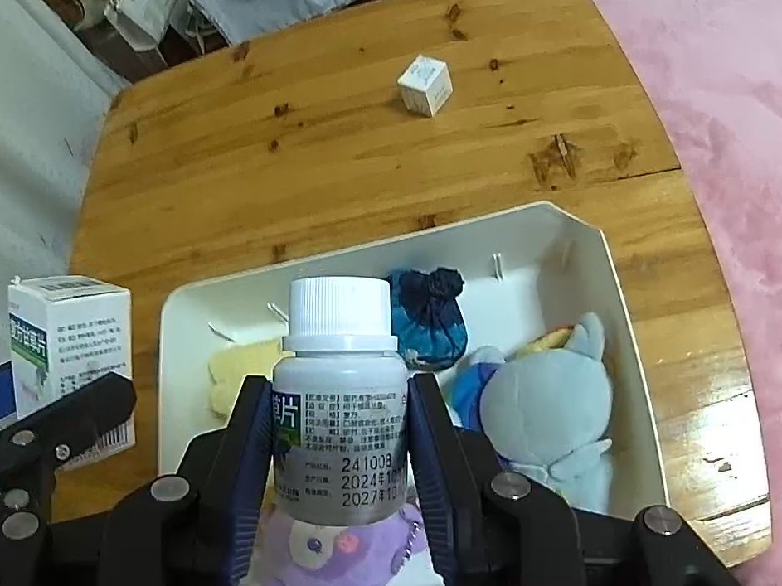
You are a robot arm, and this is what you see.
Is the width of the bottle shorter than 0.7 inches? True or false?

false

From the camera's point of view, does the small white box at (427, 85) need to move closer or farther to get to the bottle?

closer

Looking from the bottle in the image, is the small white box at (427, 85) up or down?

up

